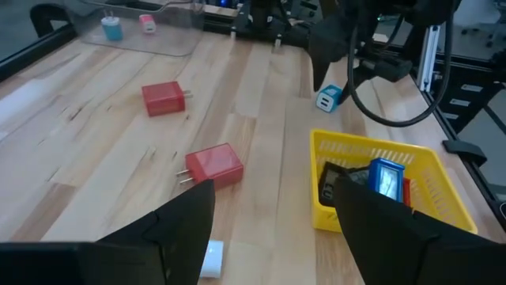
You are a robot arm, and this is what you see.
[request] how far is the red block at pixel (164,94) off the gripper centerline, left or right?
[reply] 0.146 m to the left
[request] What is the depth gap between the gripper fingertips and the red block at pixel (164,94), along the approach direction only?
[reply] 0.286 m
